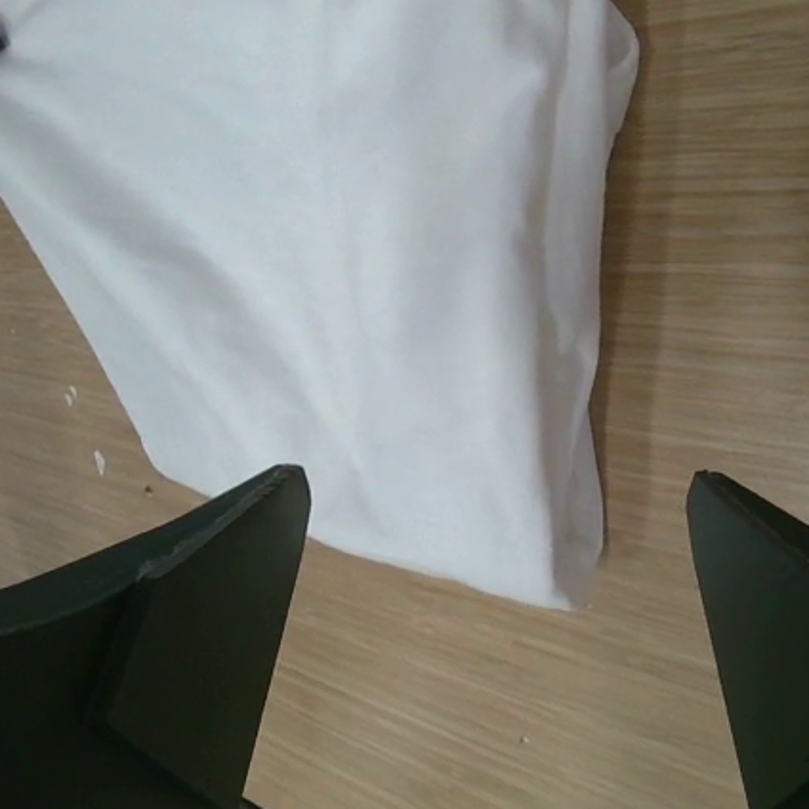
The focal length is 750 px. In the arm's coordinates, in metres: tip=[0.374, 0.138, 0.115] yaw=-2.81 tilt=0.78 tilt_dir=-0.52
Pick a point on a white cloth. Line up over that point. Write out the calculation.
White cloth: at (298, 166)
Spot straight below the gripper: (674, 369)
Offset right in the image ≈ -0.125 m
Offset up in the image ≈ 0.058 m
Image right, in the arm's axes = (cos(yaw), sin(yaw)) = (cos(-2.81), sin(-2.81)) = (-0.946, -0.326)
Image up, in the arm's axes = (-sin(yaw), cos(yaw)) = (0.326, -0.946)
Move = offset right * image right + offset up * image up = -0.125 * (-0.946, -0.326) + 0.058 * (0.326, -0.946) = (0.137, -0.014) m
Target = tip + move = (0.374, 0.138) + (0.137, -0.014) = (0.511, 0.124) m
Length of the move = sqrt(0.137^2 + (-0.014)^2) = 0.138 m
Already lined up (within 0.02 m)? 0.138 >= 0.02, so no
